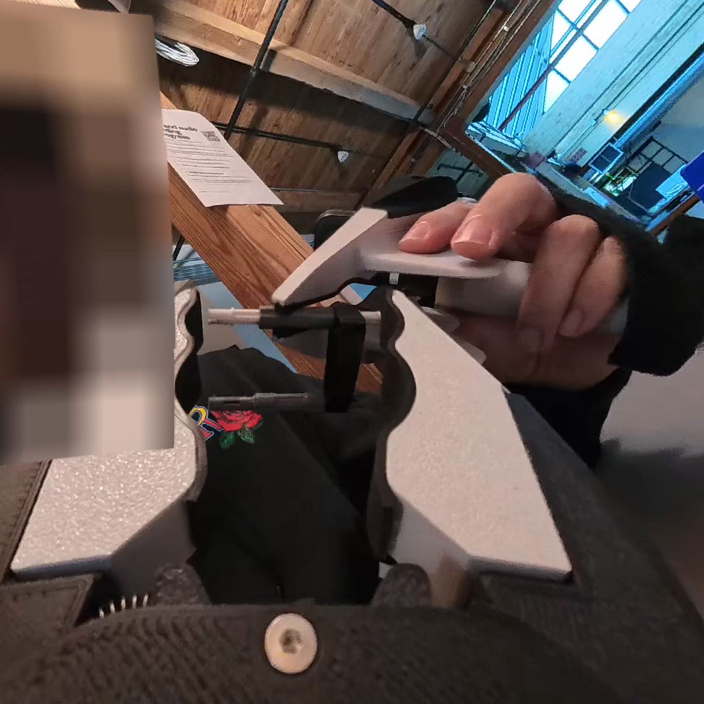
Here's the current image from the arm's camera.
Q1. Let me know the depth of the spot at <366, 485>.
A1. 42.0 centimetres.

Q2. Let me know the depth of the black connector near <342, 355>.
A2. 14.5 centimetres.

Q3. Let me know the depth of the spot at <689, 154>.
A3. 546.5 centimetres.

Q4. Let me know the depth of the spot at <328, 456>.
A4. 43.0 centimetres.

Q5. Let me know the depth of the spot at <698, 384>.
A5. 30.6 centimetres.

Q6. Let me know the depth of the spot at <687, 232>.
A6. 19.3 centimetres.

